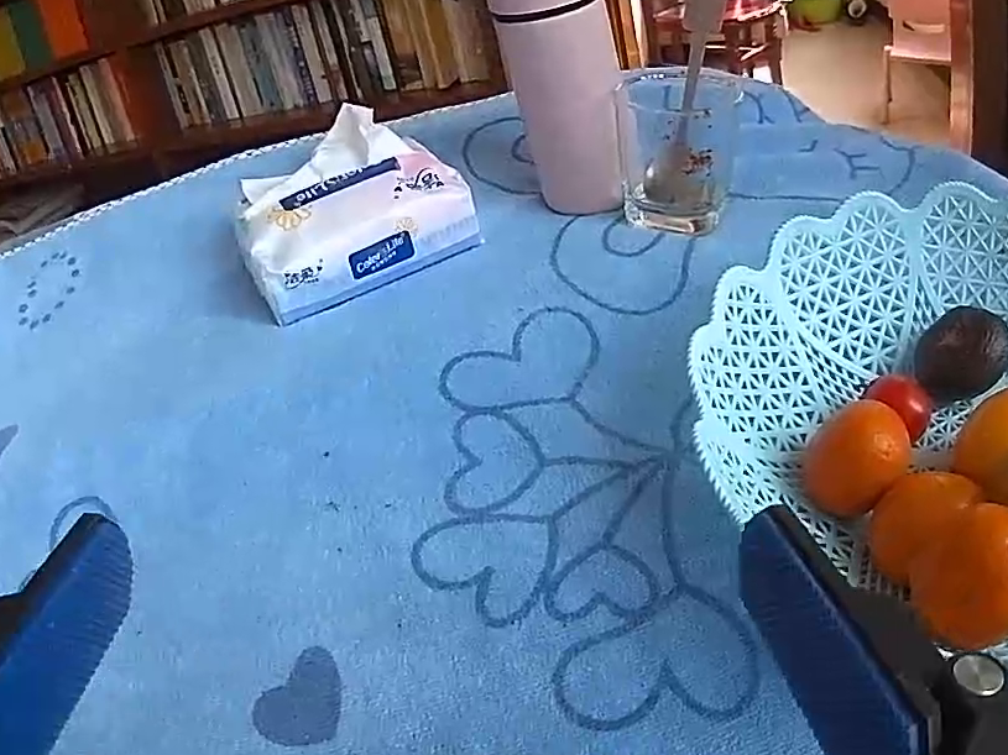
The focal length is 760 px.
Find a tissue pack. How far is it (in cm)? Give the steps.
Position in the image: (334, 229)
Edge pixels: (240, 249), (441, 162)
Span in the image = sqrt((441 - 240)**2 + (249 - 162)**2) = 219 px
Physical span ~ 12.3 cm
Depth = focal length * physical span / span in the image = 760 * 12.3 / 219 = 42.7 cm
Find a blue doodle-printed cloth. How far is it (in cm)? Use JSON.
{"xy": [438, 708], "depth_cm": 20.6}
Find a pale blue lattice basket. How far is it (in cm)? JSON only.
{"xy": [836, 307], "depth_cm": 27.7}
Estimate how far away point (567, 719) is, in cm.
19.3
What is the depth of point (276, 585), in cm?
26.1
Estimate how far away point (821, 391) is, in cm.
26.5
